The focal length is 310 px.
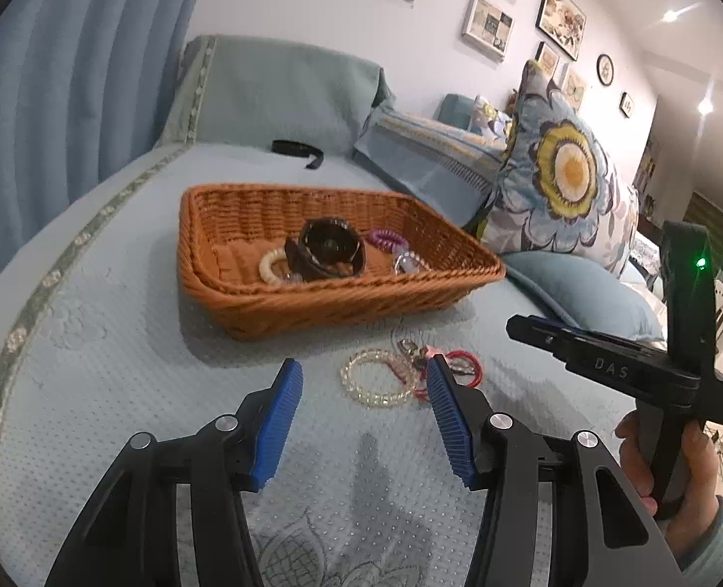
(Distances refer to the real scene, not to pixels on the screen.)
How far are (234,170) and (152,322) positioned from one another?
492mm

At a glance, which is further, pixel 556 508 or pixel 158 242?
pixel 158 242

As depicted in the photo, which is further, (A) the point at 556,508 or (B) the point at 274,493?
(B) the point at 274,493

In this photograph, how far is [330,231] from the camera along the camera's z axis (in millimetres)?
255

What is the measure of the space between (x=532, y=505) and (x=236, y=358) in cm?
18.7

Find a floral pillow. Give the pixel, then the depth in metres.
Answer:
(564, 169), 0.401 metres

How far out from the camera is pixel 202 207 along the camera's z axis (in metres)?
0.26

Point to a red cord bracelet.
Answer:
(470, 357)

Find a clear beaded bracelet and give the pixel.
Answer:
(366, 399)

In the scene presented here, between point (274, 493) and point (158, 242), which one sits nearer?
point (274, 493)

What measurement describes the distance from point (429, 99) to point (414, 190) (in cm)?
90.6

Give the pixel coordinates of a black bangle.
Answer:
[329,250]

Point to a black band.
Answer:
[294,147]

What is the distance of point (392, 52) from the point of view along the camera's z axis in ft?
3.43

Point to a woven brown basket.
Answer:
(316,308)

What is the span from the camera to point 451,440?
0.278ft

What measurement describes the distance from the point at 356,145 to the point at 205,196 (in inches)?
36.39

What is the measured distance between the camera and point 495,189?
0.48 m

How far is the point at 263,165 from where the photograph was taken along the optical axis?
66.5 centimetres

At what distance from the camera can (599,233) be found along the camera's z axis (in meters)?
0.48

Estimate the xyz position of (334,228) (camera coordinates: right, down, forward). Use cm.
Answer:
(-2.3, -5.5, 25.3)

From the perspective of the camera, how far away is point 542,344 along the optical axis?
0.18m

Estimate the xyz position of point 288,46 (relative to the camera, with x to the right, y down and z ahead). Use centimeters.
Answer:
(-27.5, -91.5, 82.7)
